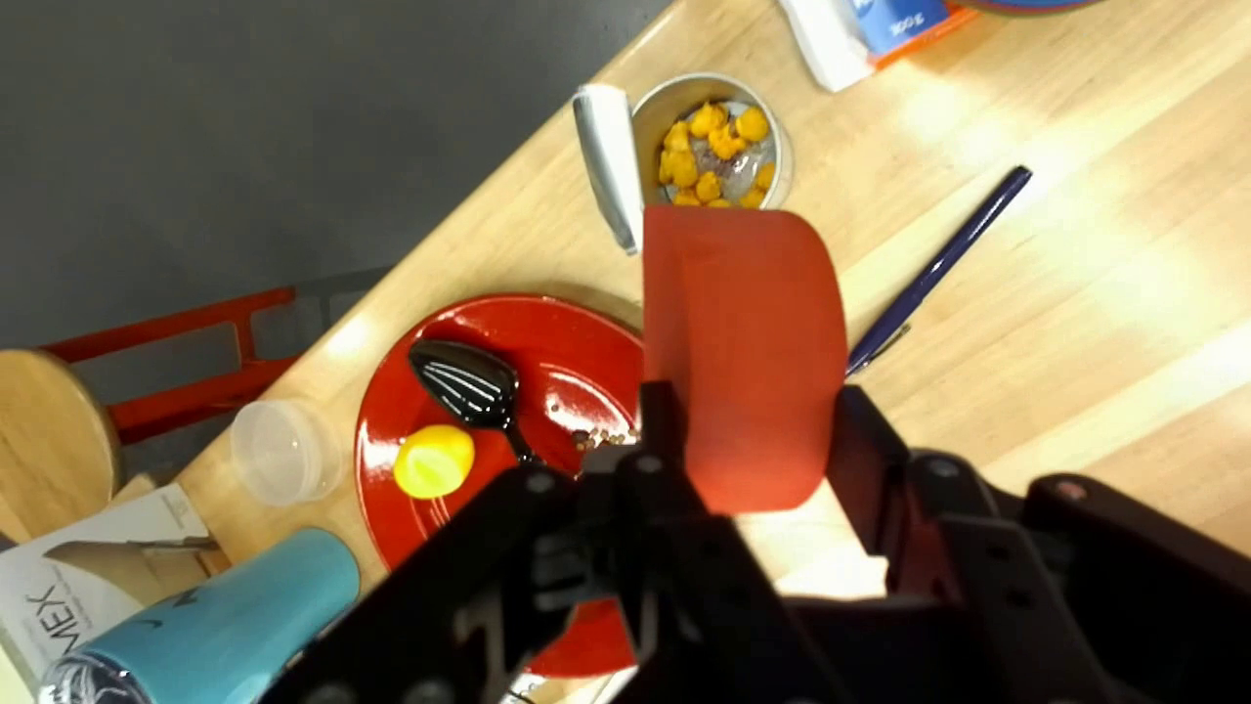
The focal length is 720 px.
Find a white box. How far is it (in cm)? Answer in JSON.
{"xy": [40, 592], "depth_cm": 48.9}
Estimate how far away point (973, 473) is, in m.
0.125
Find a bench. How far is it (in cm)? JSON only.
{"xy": [1094, 322], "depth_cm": 37.8}
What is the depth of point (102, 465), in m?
1.147
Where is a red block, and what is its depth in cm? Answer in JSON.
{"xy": [767, 342], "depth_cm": 15.3}
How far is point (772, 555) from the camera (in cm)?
45.3
